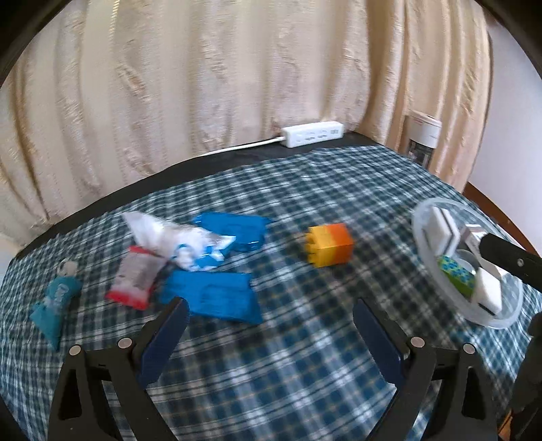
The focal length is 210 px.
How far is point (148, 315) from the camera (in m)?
0.178
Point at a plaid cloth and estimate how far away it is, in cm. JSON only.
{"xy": [298, 376], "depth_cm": 14.1}
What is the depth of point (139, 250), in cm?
21.6
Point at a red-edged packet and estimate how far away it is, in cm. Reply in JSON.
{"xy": [140, 267], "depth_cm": 19.1}
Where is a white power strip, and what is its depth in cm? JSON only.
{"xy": [315, 132], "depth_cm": 45.9}
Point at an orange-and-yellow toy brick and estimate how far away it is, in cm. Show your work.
Pixel: (330, 244)
Edges: (306, 248), (353, 241)
Size in the image = √((353 - 306)² + (248 - 241)²) = 48 px
True size ≈ 4.9 cm
Depth = focal length · true size / size in the image = 210 · 4.9 / 48 = 21.4 cm
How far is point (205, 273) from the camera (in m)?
0.187
